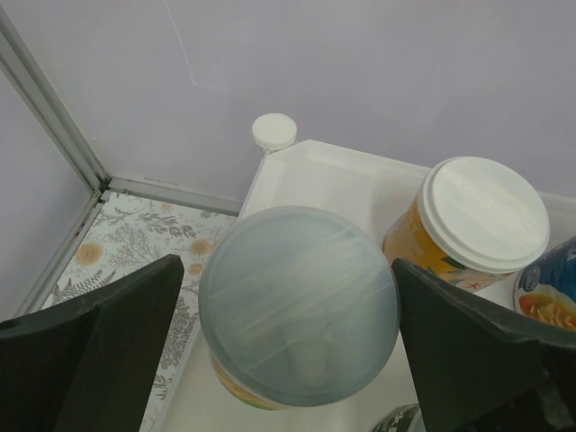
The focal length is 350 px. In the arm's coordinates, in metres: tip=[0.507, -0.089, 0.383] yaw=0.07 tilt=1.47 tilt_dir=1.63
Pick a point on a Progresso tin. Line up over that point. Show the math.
Progresso tin: at (544, 288)
Going straight down, the gripper lands at: (281, 264)
Error right in the image ~ 0.154 m
Error up in the image ~ 0.010 m (measured parallel to the ground, though from here the point appears below the landing spot)
Image right, in the arm's axes = (cos(yaw), sin(yaw)) = (cos(0.07), sin(0.07)) = (0.998, 0.070)
Image up, in the arm's axes = (-sin(yaw), cos(yaw)) = (-0.070, 0.998)
Move = error right * image right + error up * image up = 0.154 * (0.998, 0.070) + 0.010 * (-0.070, 0.998) = (0.153, 0.021) m
Goal = tip + move = (0.507, -0.089) + (0.153, 0.021) = (0.660, -0.068) m
Length of the move = sqrt(0.153**2 + 0.021**2) = 0.154 m
Lined up already (within 0.02 m)? 0.154 >= 0.02, so no
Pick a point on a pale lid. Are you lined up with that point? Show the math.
Pale lid: at (482, 213)
Going straight down, the gripper lands at: (281, 264)
Error right in the image ~ 0.099 m
Error up in the image ~ 0.031 m
Image right, in the arm's axes = (cos(yaw), sin(yaw)) = (cos(0.07), sin(0.07)) = (0.998, 0.070)
Image up, in the arm's axes = (-sin(yaw), cos(yaw)) = (-0.070, 0.998)
Move = error right * image right + error up * image up = 0.099 * (0.998, 0.070) + 0.031 * (-0.070, 0.998) = (0.097, 0.038) m
Goal = tip + move = (0.507, -0.089) + (0.097, 0.038) = (0.604, -0.051) m
Length of the move = sqrt(0.097**2 + 0.038**2) = 0.104 m
Lined up (within 0.02 m)? 0.104 >= 0.02, so no
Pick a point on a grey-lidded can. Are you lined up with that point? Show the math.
Grey-lidded can: at (405, 418)
Going straight down, the gripper lands at: (281, 264)
Error right in the image ~ 0.052 m
Error up in the image ~ -0.056 m
Image right, in the arm's axes = (cos(yaw), sin(yaw)) = (cos(0.07), sin(0.07)) = (0.998, 0.070)
Image up, in the arm's axes = (-sin(yaw), cos(yaw)) = (-0.070, 0.998)
Move = error right * image right + error up * image up = 0.052 * (0.998, 0.070) + (-0.056) * (-0.070, 0.998) = (0.056, -0.052) m
Goal = tip + move = (0.507, -0.089) + (0.056, -0.052) = (0.563, -0.141) m
Length of the move = sqrt(0.056**2 + (-0.052)**2) = 0.076 m
Lined up (within 0.02 m)? 0.076 >= 0.02, so no
